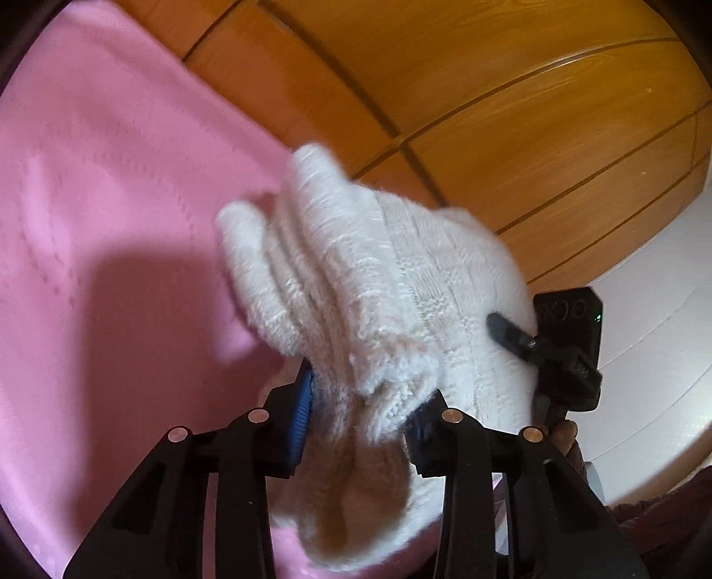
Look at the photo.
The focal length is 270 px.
For this image, is the spot at pixel (547, 174) less than 20cm away from the camera?
Answer: nope
How far away from the viewer does the spot at pixel (506, 443) sit? Reply in plain English.
Answer: Seen from the camera, the spot at pixel (506, 443) lies at a depth of 7.2cm.
Check: the spot at pixel (261, 293) nearer than 9.4cm to camera?
Answer: nope
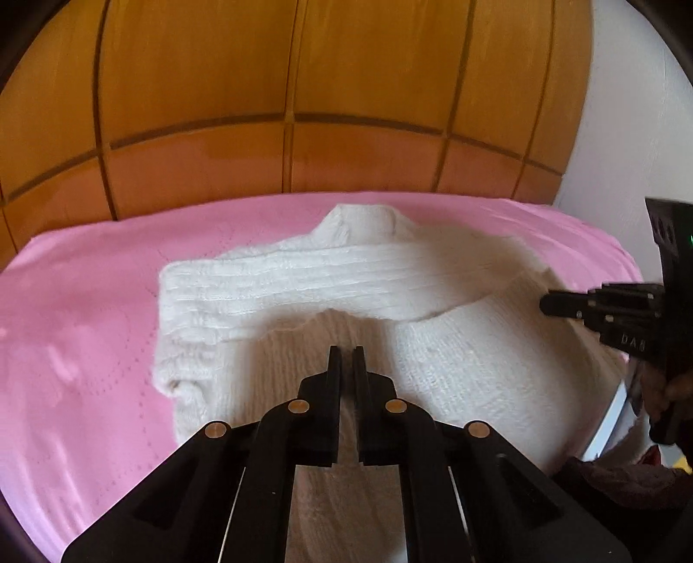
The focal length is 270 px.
For this image, is the spot at pixel (125, 289) less than 50cm away from the camera?
Answer: yep
How far away from the viewer does the spot at pixel (326, 187) sit? Reply in plain English.
Answer: Seen from the camera, the spot at pixel (326, 187) lies at a depth of 50.9cm.
Check: the spot at pixel (420, 279) nearer than 10cm to camera?
Answer: nope
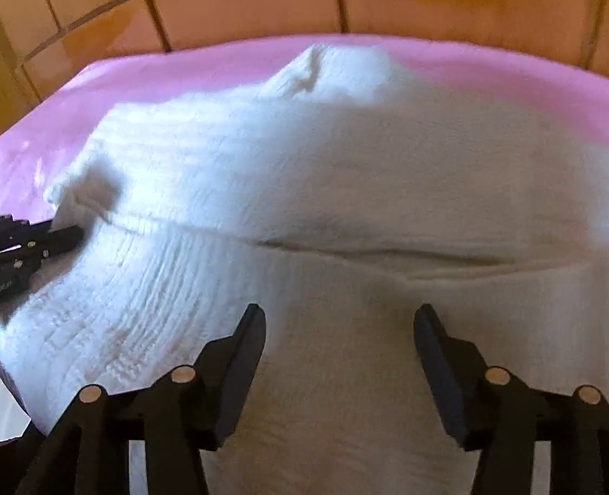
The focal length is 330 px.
For this image, is the spot at pixel (408, 493) less than 6.3cm away from the camera?
Answer: nope
How far away from the viewer does the spot at pixel (269, 18) sit? Reply in plain English.
Answer: Seen from the camera, the spot at pixel (269, 18) lies at a depth of 41.5cm.
Check: the spot at pixel (497, 384) nearer than 4cm to camera?
Answer: nope
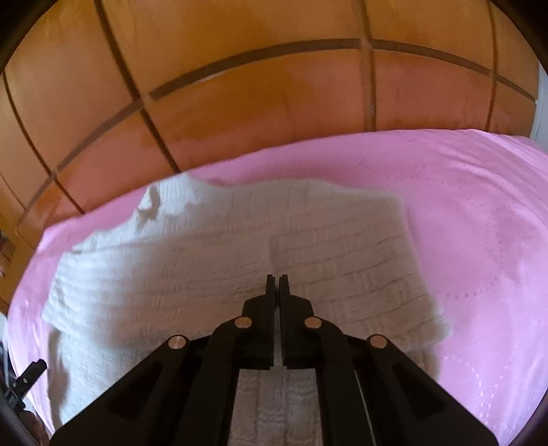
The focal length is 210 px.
For this image, is the spot at pixel (195, 238) less than 10cm away from the camera?
Answer: nope
How far away from the viewer does the spot at pixel (310, 287) sit? Reply in plain English.
Answer: Seen from the camera, the spot at pixel (310, 287) lies at a depth of 12.1cm.
Check: the spot at pixel (281, 375) nearer than 18cm to camera?
Answer: yep
